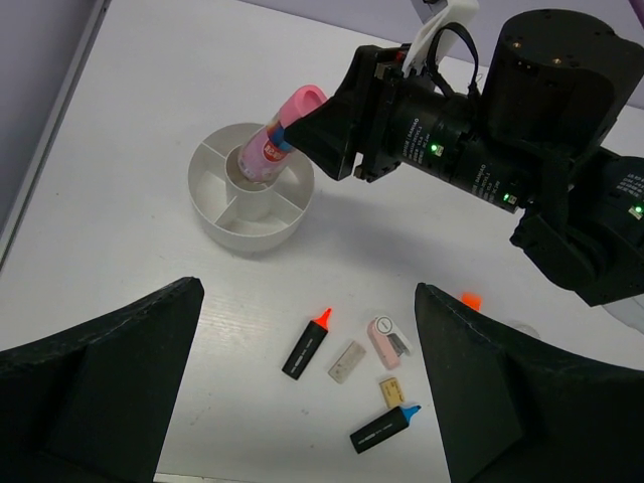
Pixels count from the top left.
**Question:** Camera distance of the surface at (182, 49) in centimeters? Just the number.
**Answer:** 60.4

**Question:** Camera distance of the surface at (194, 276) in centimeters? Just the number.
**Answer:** 51.1

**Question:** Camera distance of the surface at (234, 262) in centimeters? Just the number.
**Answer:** 52.6

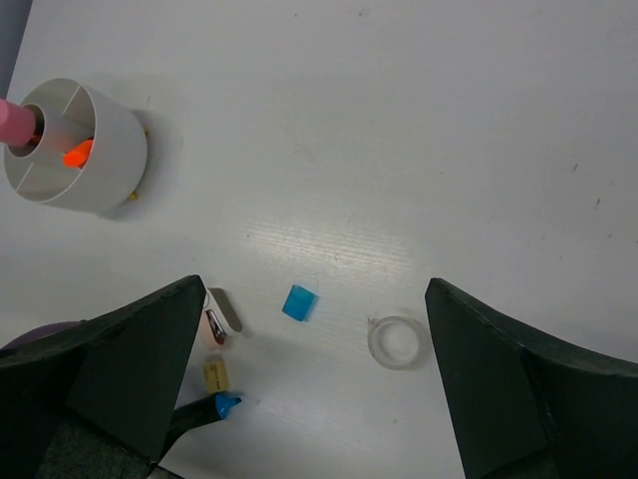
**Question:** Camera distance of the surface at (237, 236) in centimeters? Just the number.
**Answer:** 44.9

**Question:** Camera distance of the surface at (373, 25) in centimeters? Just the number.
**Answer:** 42.8

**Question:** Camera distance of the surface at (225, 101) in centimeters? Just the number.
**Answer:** 47.9

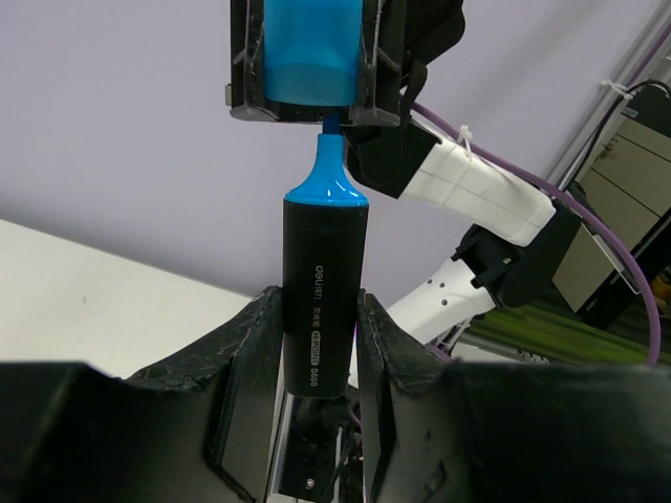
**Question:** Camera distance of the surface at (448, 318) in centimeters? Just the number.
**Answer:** 46.4

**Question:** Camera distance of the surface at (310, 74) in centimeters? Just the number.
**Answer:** 11.1

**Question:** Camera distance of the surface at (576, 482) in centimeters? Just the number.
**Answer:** 2.9

